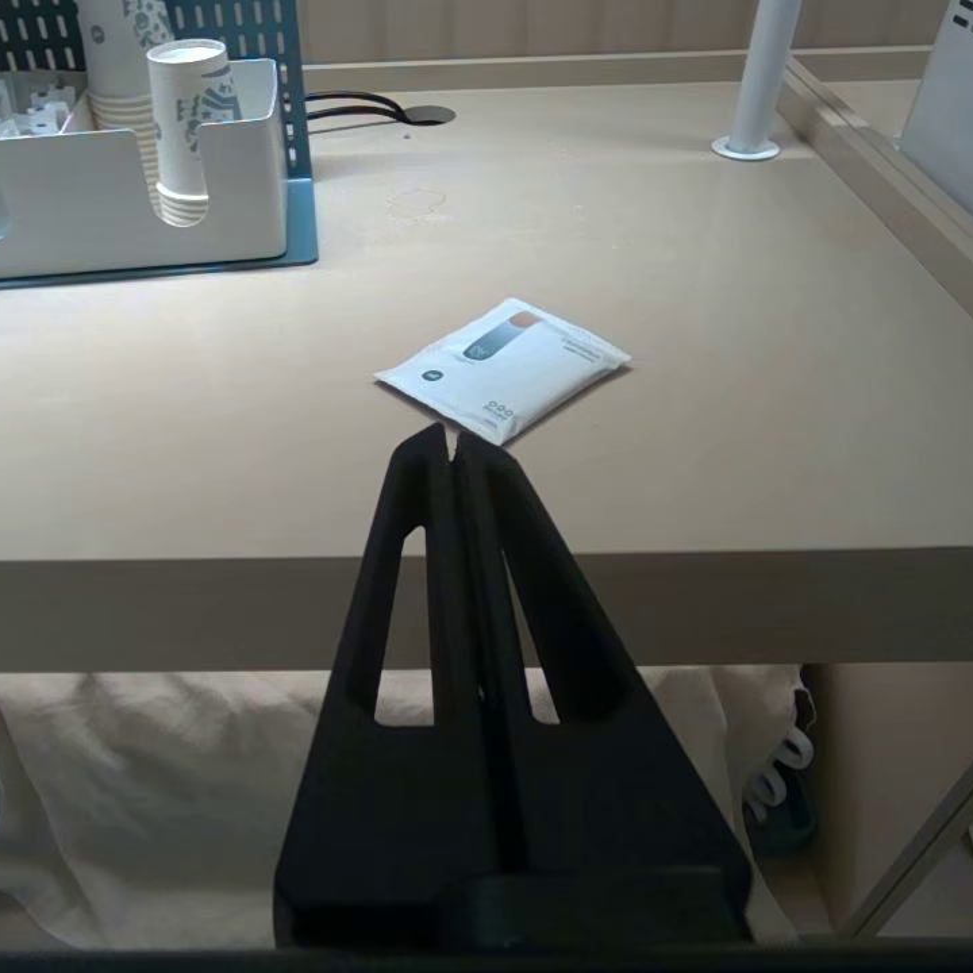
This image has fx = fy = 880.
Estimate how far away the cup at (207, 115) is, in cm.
61.2
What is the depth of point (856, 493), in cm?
45.5
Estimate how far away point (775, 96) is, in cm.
76.0
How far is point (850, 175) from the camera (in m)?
0.732
